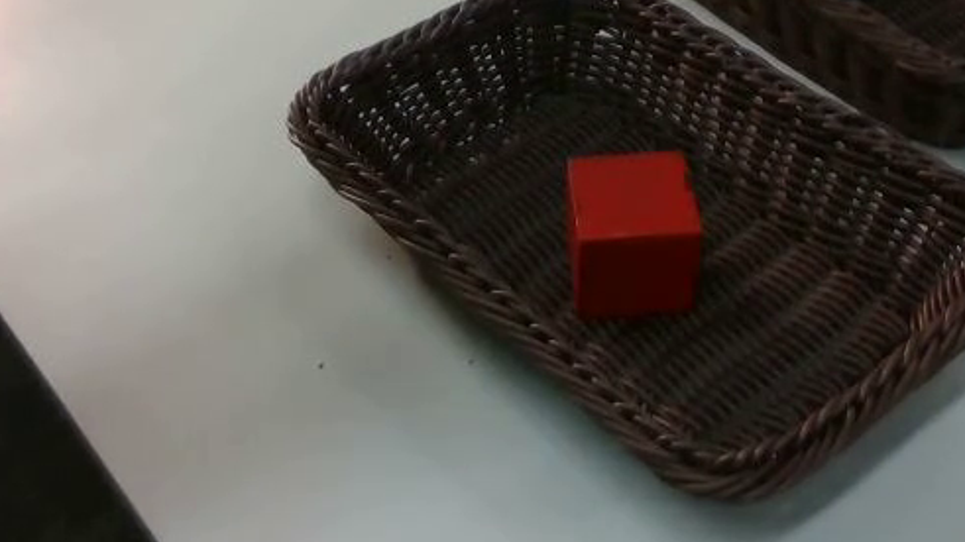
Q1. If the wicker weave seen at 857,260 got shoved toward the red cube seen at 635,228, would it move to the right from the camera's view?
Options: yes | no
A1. no

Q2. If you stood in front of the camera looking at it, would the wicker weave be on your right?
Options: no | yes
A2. no

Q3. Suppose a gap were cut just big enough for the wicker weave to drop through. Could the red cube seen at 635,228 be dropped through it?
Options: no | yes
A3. yes

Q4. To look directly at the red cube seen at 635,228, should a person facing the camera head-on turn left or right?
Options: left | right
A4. left

